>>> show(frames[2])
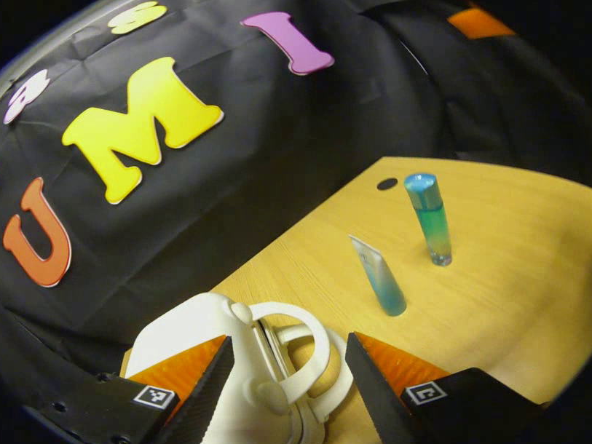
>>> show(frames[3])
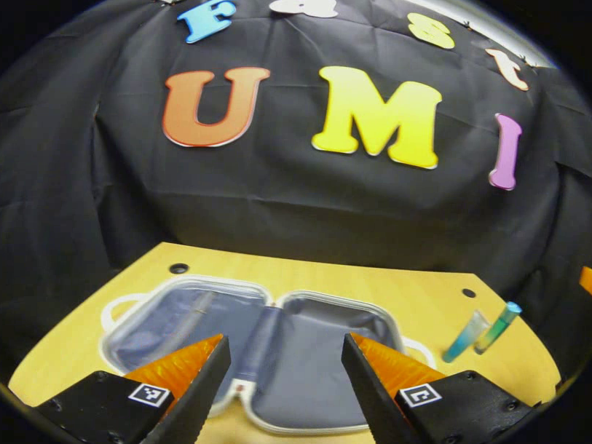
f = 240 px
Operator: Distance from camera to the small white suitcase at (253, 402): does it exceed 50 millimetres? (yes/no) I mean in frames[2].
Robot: yes
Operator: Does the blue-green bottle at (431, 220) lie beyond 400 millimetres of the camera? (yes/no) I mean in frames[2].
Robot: no
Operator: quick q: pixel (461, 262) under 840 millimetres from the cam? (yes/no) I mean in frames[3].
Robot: yes
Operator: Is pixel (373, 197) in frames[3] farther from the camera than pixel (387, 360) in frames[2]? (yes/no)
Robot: yes
